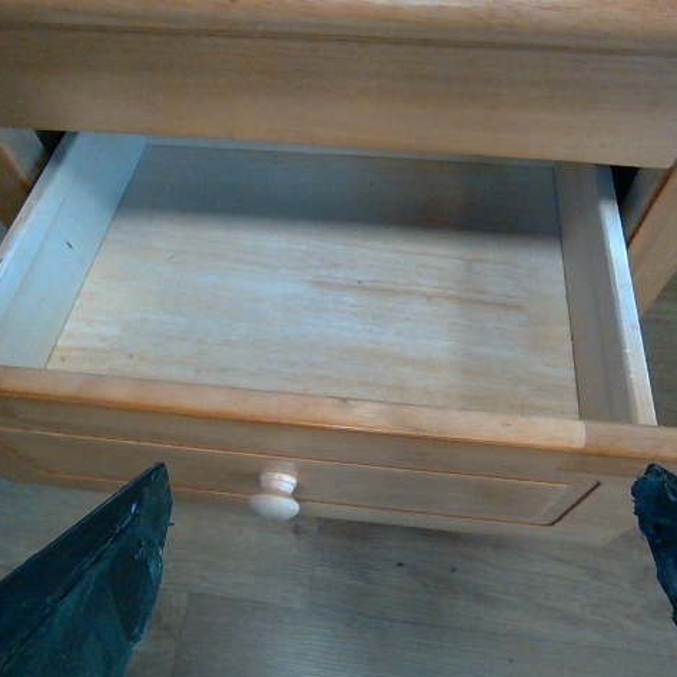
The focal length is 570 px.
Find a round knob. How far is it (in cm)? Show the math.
Location: (276, 494)
Endpoints: (254, 494), (294, 494)
Size in pixels = 294 - 254 = 40 px
Actual size ≈ 1.9 cm
Depth = focal length * actual size / size in pixels = 570 * 1.9 / 40 = 27.1 cm
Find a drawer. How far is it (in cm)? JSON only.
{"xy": [319, 415], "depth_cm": 21.6}
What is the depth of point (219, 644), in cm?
53.1
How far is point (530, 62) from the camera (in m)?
0.245
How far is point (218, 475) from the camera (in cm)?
27.7
